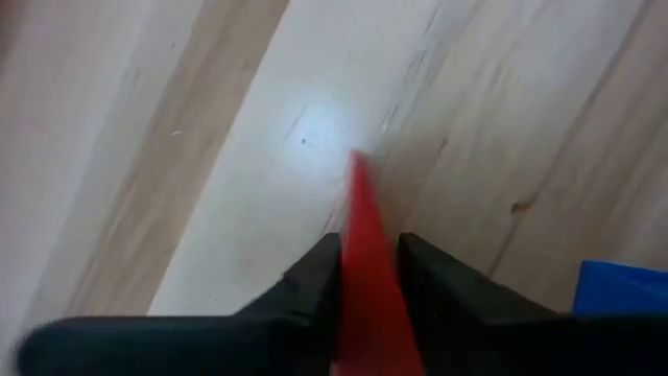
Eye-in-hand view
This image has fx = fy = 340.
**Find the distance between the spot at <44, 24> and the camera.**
117 mm or so.

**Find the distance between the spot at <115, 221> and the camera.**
121 mm or so.

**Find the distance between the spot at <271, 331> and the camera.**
35 mm or so.

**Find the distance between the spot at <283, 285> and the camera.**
71 mm or so.

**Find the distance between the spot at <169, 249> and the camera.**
119 mm or so.

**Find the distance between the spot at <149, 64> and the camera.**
115 mm or so.

